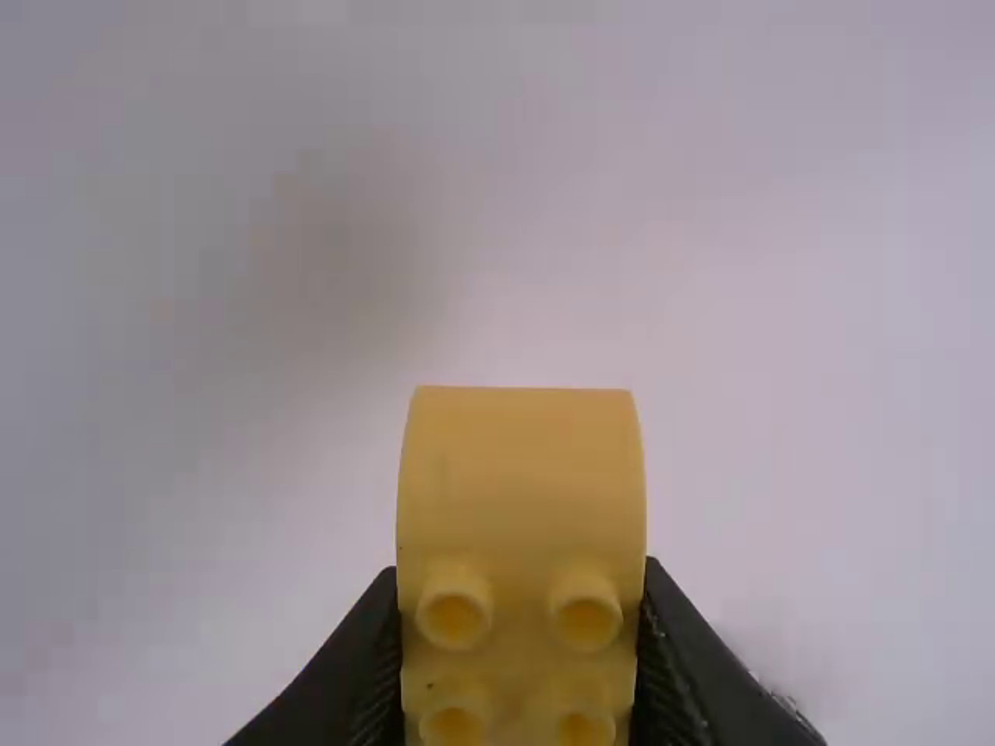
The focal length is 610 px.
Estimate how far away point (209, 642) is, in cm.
18.4
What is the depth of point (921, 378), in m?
0.232
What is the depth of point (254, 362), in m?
0.162
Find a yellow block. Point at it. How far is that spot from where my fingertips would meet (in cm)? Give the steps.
Where the fingertips would meet: at (514, 599), depth ≈ 9.5 cm
Yellow block: at (523, 493), depth ≈ 7.4 cm
Forward = object depth − fingertip depth = 7.4 − 9.5 = -2.1 cm
Right of the fingertips ≈ 0.1 cm
Down from the fingertips ≈ -2.0 cm
Distance = √(forward² + right² + down²) = √((-2.1)² + 0.1² + (-2.0)²) = 2.9 cm
